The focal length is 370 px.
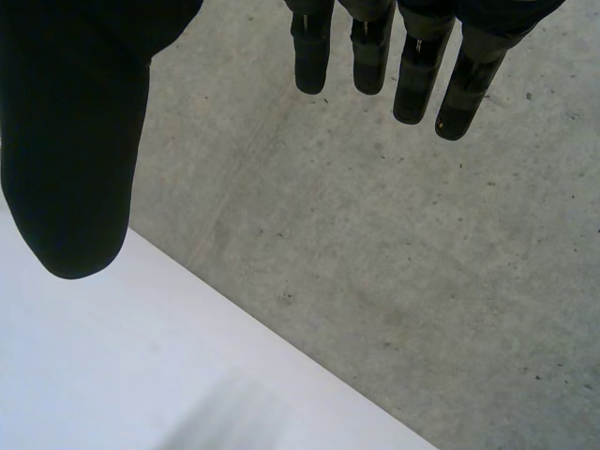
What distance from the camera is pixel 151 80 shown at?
755 millimetres

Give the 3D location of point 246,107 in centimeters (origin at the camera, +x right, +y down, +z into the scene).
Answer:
(-9.8, -22.1, 71.3)

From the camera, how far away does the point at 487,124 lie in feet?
2.023

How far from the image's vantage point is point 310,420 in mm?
560

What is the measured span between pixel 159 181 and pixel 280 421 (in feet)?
1.677

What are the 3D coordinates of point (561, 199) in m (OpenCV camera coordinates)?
(0.431, -0.037, 0.596)

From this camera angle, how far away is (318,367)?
0.690 m

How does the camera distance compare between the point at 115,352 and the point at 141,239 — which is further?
the point at 141,239

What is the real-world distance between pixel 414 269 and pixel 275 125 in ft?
1.215

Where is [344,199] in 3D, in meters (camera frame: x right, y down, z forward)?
(0.088, -0.042, 0.680)

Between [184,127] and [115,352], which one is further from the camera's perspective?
[184,127]

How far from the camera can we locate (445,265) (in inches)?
25.43

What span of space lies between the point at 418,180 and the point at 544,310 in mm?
301

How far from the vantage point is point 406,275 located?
2.173 feet

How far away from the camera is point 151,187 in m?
0.769

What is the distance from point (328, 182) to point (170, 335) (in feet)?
1.220

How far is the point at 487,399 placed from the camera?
0.642m

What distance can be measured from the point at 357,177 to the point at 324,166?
6.4 centimetres

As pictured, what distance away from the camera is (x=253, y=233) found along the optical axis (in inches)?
28.50

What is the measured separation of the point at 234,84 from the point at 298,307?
1.473 feet

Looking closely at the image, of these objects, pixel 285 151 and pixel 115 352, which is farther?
pixel 285 151
